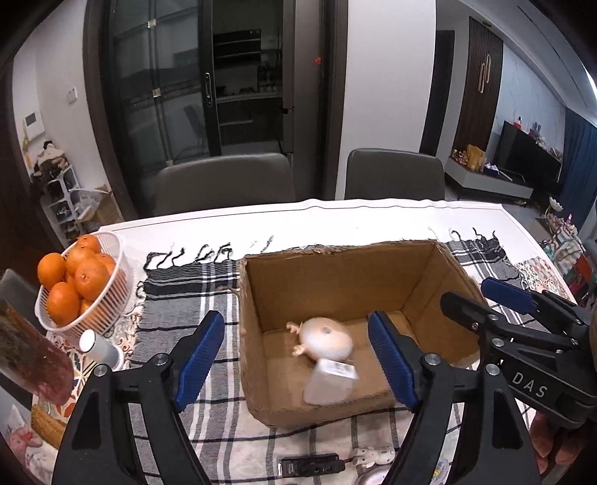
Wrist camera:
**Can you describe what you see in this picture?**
Black gripper arms with blue pads reach over a dining table in a home, where an open box holds a rounded cream object and a small white item, with a basket of oranges to the left.

**Please report the distance between the lens and the cardboard box at (x=336, y=276).**
About 24.8 centimetres

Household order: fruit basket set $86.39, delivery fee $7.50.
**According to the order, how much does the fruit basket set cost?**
The fruit basket set costs $86.39.

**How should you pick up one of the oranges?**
Close the gripper gently around its sides so the fruit isn't bruised, then lift it slowly.

**Which one's further back, the point at (x=327, y=338) or the surface at (x=270, y=145)?**
The surface at (x=270, y=145)

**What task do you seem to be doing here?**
I seem to be putting items into a box on the table or taking them out of it.

